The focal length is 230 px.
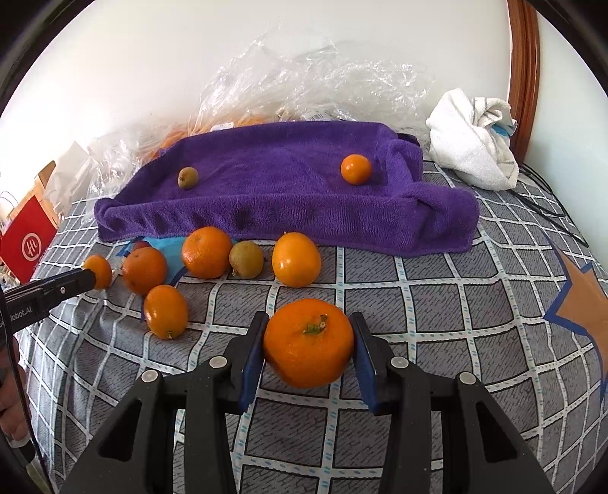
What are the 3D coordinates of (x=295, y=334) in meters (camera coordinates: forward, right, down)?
(0.090, -0.005, 0.030)

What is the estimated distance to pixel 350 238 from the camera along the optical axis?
0.168 metres

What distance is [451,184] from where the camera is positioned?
214 millimetres

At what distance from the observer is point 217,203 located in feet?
0.552

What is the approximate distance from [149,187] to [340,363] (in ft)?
1.046

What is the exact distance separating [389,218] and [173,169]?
31.1 cm

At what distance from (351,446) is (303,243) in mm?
118

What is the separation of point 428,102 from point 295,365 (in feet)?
1.467

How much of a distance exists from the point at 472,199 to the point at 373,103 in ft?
0.948

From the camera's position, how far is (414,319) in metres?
0.127

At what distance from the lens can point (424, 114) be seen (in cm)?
32.0

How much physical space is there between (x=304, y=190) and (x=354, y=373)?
0.170m

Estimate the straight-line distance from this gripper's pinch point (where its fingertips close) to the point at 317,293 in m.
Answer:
0.022

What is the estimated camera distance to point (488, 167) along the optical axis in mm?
191

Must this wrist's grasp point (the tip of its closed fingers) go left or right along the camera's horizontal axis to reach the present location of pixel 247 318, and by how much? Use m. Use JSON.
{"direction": "left", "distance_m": 0.039}

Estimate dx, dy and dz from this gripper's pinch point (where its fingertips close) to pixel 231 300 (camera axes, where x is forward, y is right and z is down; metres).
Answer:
(0.018, -0.052, -0.009)

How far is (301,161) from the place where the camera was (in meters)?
0.266

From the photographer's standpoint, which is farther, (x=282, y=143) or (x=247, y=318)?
(x=282, y=143)

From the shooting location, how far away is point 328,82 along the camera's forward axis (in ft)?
1.052

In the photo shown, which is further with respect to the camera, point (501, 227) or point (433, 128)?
point (433, 128)

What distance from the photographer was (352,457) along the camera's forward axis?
0.079 metres

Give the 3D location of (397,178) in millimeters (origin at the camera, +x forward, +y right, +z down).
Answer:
(187, 78, -71)

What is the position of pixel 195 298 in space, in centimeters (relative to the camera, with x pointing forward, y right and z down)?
(15.1, -8.0, 2.8)

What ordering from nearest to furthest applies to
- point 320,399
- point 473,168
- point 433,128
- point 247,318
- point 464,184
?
point 320,399, point 247,318, point 473,168, point 464,184, point 433,128

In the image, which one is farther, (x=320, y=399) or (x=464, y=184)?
(x=464, y=184)

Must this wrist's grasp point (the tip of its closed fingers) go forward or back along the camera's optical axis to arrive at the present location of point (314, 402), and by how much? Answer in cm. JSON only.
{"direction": "back", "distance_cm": 2.7}

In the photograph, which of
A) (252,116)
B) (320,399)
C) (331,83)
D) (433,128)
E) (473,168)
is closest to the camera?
(320,399)
